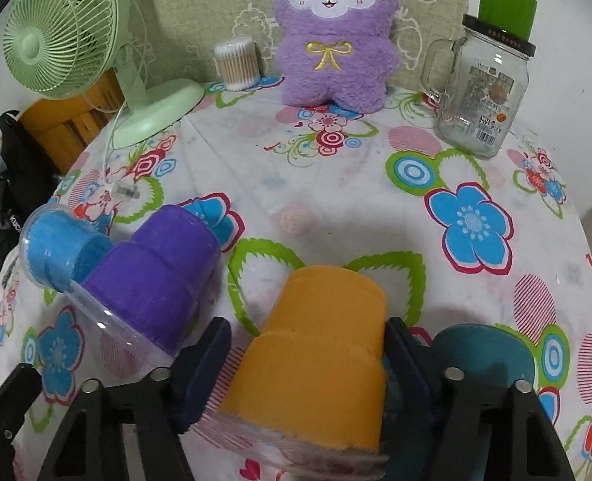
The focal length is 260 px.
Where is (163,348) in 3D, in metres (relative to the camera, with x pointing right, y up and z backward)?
(-0.056, -0.044, -0.092)

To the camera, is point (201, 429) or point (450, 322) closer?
point (201, 429)

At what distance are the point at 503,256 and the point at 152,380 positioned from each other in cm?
22.4

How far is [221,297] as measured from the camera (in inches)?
6.20

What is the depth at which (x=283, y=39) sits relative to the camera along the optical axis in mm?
223

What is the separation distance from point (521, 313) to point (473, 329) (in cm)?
9.0

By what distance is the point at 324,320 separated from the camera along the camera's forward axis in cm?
9.2

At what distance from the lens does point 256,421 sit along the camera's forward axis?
6.2 cm

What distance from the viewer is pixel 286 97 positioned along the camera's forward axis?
268 mm

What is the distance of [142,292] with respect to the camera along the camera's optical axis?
0.095 m

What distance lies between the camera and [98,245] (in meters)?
0.147

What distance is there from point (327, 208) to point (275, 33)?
0.944 ft

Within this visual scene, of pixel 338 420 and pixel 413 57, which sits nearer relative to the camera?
pixel 338 420

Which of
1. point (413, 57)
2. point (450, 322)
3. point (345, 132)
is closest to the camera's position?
point (450, 322)

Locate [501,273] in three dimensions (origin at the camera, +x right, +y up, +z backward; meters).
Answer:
(0.149, -0.021, -0.144)

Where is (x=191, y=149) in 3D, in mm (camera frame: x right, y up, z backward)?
(-112, 97, -250)

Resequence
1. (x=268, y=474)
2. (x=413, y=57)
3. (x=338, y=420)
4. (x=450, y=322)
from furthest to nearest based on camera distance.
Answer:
(x=413, y=57), (x=450, y=322), (x=268, y=474), (x=338, y=420)

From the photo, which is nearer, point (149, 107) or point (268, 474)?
point (268, 474)

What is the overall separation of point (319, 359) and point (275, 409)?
0.022 m

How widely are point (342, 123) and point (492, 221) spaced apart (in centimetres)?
17.3

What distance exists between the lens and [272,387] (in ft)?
0.234

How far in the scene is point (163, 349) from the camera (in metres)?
0.092

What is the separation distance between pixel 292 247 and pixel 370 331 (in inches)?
3.49
